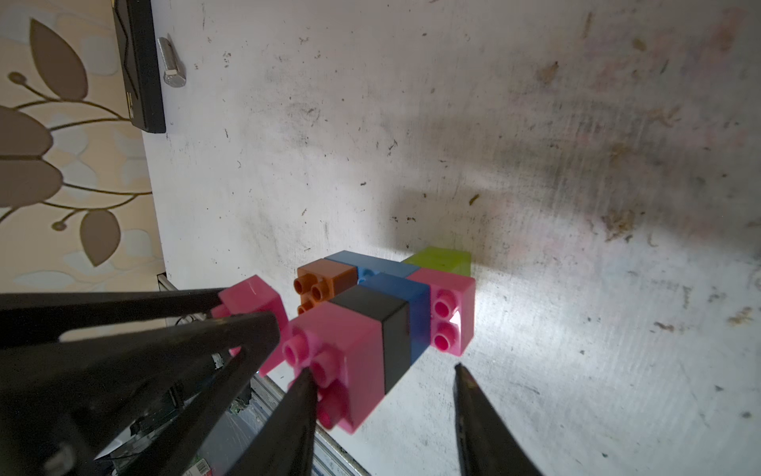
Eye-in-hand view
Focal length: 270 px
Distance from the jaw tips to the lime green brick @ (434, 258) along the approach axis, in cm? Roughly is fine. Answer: 9
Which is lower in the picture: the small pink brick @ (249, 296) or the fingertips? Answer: the fingertips
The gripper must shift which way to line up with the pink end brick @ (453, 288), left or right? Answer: right
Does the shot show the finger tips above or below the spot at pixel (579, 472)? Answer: above
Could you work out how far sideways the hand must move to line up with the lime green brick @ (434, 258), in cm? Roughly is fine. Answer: 3 to the right
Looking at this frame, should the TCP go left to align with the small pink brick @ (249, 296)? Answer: yes
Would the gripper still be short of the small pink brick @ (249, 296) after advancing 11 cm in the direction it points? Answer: no
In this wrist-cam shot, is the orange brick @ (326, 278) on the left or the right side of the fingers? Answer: left
